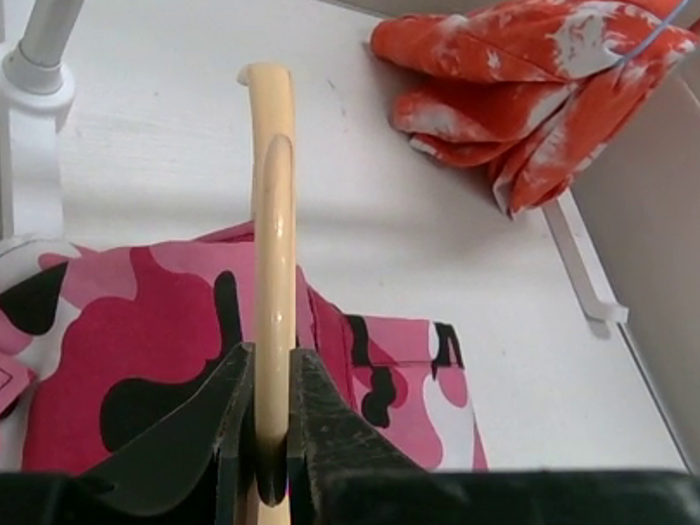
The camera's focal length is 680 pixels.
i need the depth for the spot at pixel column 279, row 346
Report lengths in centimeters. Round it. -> approximately 12 centimeters
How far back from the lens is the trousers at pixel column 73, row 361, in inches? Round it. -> approximately 10 inches
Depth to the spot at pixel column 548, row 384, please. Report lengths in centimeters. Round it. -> approximately 58 centimeters
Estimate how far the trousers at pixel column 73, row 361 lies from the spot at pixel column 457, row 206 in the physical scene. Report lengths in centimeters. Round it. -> approximately 44 centimeters
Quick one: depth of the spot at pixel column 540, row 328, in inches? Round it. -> approximately 24 inches
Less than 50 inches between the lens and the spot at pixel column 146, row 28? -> yes
